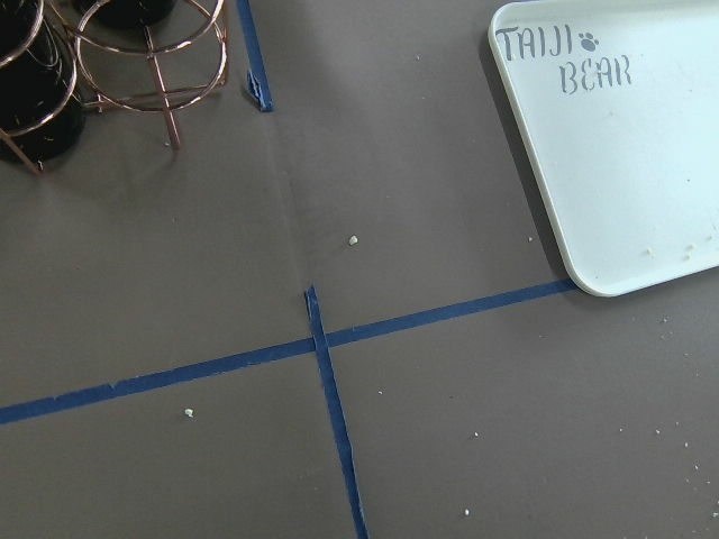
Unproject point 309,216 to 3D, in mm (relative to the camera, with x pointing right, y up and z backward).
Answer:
(-37, 41, -380)

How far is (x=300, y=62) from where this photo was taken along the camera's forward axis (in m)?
0.40

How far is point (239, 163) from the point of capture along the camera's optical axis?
0.38 m

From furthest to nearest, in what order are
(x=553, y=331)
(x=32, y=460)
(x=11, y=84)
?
(x=553, y=331), (x=32, y=460), (x=11, y=84)

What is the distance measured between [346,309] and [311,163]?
0.367 ft

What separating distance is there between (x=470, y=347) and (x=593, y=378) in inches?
4.21

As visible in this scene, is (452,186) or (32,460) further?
(452,186)

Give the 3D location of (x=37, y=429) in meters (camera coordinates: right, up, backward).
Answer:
(-0.193, -0.094, -0.311)

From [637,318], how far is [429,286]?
183mm

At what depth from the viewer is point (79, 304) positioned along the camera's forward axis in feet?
1.08

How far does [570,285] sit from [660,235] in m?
0.11

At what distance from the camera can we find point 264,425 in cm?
34.3

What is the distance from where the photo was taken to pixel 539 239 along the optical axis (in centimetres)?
42.3

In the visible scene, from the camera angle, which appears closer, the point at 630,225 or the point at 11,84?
the point at 11,84

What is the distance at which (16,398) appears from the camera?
1.025 ft

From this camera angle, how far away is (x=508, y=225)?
41.8 centimetres

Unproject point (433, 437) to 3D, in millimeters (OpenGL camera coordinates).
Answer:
(52, -116, -369)

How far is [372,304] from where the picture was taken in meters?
0.38

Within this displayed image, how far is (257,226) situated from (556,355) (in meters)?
0.25

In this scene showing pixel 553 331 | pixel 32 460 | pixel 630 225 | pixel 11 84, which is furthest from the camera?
pixel 630 225

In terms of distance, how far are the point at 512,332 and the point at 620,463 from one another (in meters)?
0.13

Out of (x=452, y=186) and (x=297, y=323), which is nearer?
(x=297, y=323)

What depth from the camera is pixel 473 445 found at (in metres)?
0.38
